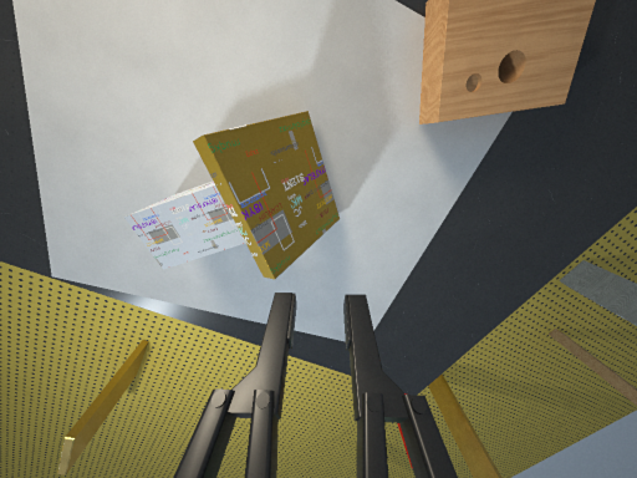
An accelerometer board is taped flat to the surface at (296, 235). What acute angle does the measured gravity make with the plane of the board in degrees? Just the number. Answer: 39
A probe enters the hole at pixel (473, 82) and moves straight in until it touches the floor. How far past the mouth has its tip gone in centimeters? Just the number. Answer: 0.5
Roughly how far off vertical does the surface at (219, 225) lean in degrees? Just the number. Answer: 90
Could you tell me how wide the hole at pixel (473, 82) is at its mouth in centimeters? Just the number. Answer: 1.5
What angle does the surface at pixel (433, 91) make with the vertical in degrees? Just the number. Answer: 0
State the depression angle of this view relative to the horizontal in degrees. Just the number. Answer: 65
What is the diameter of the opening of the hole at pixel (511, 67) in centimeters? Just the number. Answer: 2.6
